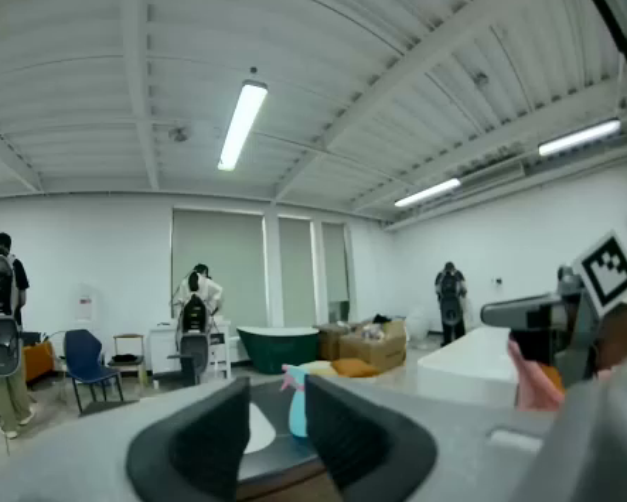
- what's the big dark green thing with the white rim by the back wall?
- A bathtub
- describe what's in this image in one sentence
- A wide-angle gripper view of a white room with a metal ceiling, where several people stand near the walls among chairs, cardboard boxes and a green tub, with a spray bottle near the black gripper jaws.
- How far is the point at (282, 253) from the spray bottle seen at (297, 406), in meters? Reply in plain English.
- They're about 3.21 m apart.
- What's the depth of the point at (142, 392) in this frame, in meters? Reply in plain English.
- I'd estimate 1.53 m.
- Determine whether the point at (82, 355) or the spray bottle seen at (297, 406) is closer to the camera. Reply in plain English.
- The spray bottle seen at (297, 406) is closer.
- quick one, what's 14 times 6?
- 14 times 6 is 84.
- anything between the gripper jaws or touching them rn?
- Looks like a light blue spray bottle
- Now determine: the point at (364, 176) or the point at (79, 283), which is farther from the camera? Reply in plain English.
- the point at (364, 176)
